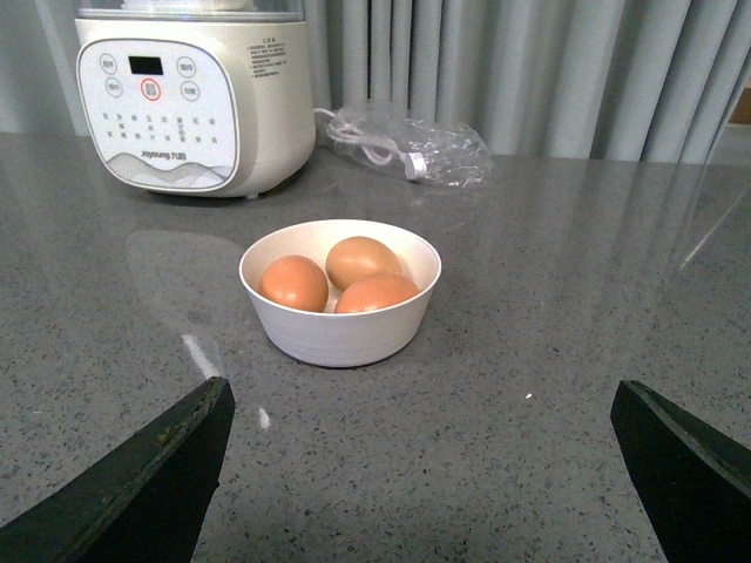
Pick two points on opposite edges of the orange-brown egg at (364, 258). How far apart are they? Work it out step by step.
True span ~ 4.4 cm
Edge pixels: (327, 270), (391, 250)
Span in pixels = sqrt((391 - 327)**2 + (270 - 250)**2) = 67 px
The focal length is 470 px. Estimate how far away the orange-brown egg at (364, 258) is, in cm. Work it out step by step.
Depth = focal length * true span / span in pixels = 470 * 4.4 / 67 = 30.9 cm
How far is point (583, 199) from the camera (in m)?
0.524
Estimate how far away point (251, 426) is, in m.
0.231
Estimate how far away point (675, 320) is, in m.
0.317
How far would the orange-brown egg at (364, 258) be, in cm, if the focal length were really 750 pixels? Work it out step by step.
Depth = focal length * true span / span in pixels = 750 * 4.4 / 67 = 49.3 cm
